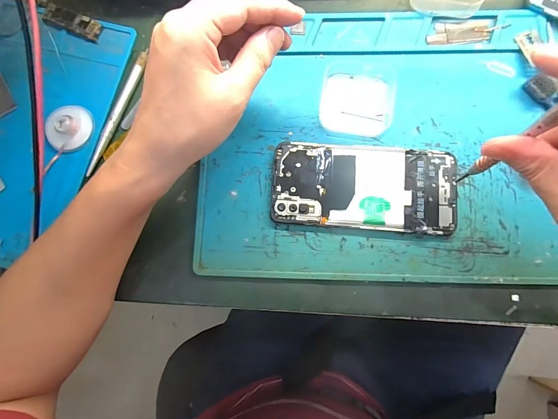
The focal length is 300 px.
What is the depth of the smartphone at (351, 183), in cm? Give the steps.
Opposite edges: (272, 181), (456, 194)
Actual size across the view ≈ 15.8 cm
Size in pixels = √((456 − 272)² + (194 − 181)²) = 184 px
Distance from the camera = focal length × actual size / size in pixels = 300 × 15.8 / 184 = 25.8 cm
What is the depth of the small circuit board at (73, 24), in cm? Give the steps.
Opposite edges: (37, 2), (102, 31)
Actual size across the view ≈ 6.9 cm
Size in pixels = √((102 − 37)² + (31 − 2)²) = 71 px
Distance from the camera = focal length × actual size / size in pixels = 300 × 6.9 / 71 = 29.2 cm
